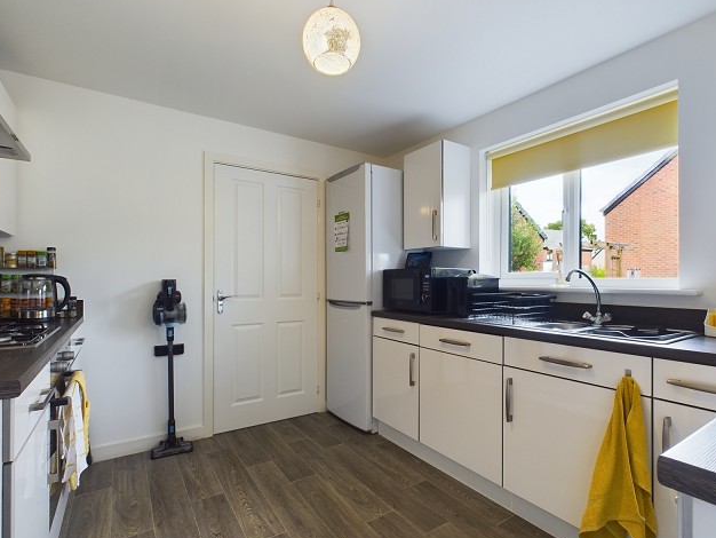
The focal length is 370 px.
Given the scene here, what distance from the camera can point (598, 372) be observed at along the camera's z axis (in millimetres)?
1446

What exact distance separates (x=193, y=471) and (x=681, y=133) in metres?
3.22

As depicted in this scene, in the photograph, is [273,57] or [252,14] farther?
[273,57]

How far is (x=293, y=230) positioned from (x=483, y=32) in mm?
1934

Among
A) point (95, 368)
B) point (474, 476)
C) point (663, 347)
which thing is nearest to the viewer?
point (663, 347)

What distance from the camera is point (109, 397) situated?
2432 mm

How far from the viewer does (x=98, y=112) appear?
99.0 inches

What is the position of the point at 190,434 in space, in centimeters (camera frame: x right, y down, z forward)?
(-121, 121, 268)

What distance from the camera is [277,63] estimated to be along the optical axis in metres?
2.20

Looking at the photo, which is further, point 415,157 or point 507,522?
point 415,157

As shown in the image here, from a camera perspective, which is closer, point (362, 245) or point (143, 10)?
point (143, 10)

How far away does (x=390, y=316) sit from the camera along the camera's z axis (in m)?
2.61

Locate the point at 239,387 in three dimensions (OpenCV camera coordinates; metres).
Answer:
(-0.92, 0.94, 2.90)

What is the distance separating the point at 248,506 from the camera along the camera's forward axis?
187 centimetres

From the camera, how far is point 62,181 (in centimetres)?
239

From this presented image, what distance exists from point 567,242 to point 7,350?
9.06 feet

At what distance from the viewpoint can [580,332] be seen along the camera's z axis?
1679 mm

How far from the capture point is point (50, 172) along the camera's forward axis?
2361mm

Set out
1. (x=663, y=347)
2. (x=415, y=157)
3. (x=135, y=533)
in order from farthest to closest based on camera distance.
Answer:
(x=415, y=157) > (x=135, y=533) > (x=663, y=347)

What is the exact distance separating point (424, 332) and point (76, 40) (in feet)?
7.96

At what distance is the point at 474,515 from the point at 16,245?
2927mm

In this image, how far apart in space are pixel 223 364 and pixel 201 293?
564 millimetres

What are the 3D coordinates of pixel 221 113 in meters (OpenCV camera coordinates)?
(-0.99, -1.12, 2.83)
